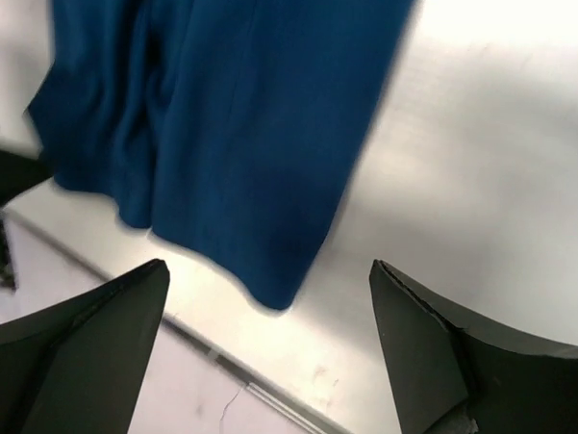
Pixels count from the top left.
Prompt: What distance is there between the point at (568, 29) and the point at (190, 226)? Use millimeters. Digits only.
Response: 199

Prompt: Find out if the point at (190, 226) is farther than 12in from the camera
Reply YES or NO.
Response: NO.

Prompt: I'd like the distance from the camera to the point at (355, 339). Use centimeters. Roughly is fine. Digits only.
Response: 22

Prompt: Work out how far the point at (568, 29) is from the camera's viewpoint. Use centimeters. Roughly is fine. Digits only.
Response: 12

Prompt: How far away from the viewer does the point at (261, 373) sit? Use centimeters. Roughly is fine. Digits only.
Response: 28

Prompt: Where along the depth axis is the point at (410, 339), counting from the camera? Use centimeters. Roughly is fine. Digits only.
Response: 10

